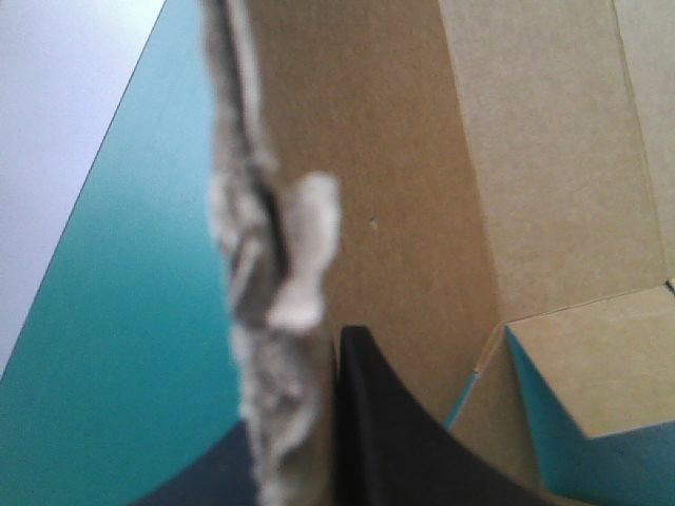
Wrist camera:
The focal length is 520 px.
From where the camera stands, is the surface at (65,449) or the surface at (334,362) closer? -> Of the surface at (65,449) and the surface at (334,362), nearest the camera position is the surface at (334,362).
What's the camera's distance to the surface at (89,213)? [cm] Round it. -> From the viewpoint of this photo, the surface at (89,213) is 49 centimeters away.
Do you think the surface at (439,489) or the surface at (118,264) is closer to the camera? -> Weighing the surface at (439,489) against the surface at (118,264) for camera distance, the nearer is the surface at (439,489).
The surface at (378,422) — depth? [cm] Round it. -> The distance from the camera to the surface at (378,422) is 8 centimeters.
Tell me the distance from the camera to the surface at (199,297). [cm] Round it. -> The camera's distance to the surface at (199,297) comes out to 43 centimeters.
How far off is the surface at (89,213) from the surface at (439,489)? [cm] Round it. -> In the real scene, the surface at (439,489) and the surface at (89,213) are separated by 49 centimeters, point to point.
